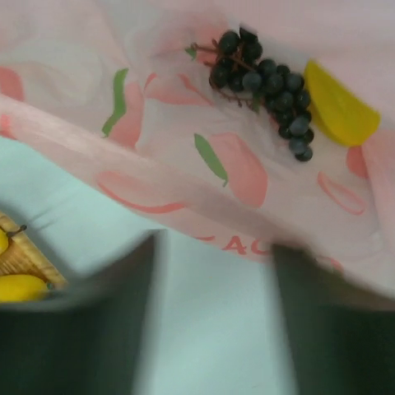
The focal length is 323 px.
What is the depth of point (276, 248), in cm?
11.7
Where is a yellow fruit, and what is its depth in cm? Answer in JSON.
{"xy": [343, 114], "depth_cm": 31.7}
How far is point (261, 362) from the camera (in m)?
0.316
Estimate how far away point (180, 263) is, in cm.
31.7
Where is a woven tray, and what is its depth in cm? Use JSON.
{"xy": [11, 258], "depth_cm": 28.4}
